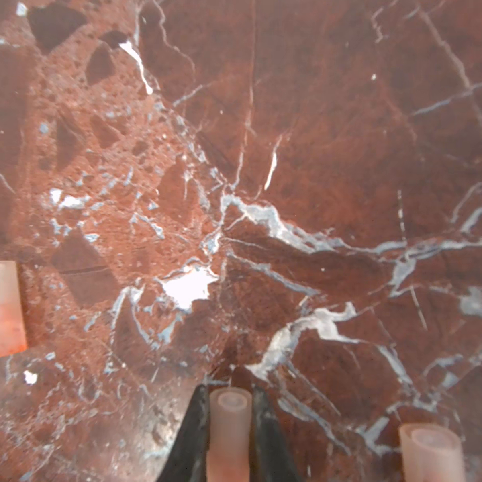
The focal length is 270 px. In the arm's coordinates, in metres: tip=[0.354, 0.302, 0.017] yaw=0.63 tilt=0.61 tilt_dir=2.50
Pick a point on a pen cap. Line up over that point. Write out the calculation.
Pen cap: pixel (229, 434)
Spot straight below the gripper: (224, 395)
Error right in the image ≈ 0.002 m
Error up in the image ≈ -0.013 m
Image right, in the arm's axes = (cos(yaw), sin(yaw)) = (cos(0.63), sin(0.63)) = (0.808, 0.589)
Image up, in the arm's axes = (-sin(yaw), cos(yaw)) = (-0.589, 0.808)
Move = error right · image right + error up · image up = 0.002 · (0.808, 0.589) + (-0.013) · (-0.589, 0.808) = (0.009, -0.009) m
Target = tip + move = (0.354, 0.302) + (0.009, -0.009) = (0.363, 0.293) m
Length of the move = √(0.009² + (-0.009)²) = 0.013 m
Lined up already (within 0.02 m)? 0.013 < 0.02, so yes
